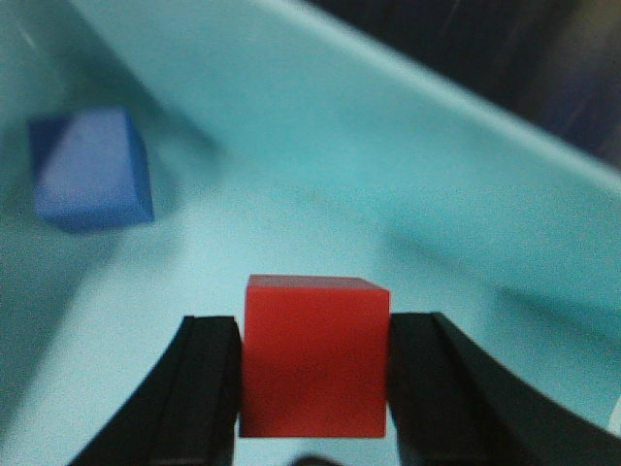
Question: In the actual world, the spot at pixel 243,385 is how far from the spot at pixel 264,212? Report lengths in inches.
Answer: 5

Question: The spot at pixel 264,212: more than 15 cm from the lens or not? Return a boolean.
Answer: true

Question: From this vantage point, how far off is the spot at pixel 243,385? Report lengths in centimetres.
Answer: 10

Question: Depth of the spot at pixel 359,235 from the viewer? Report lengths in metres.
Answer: 0.23

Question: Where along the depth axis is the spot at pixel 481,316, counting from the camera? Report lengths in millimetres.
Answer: 228

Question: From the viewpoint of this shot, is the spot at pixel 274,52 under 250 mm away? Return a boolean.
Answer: true

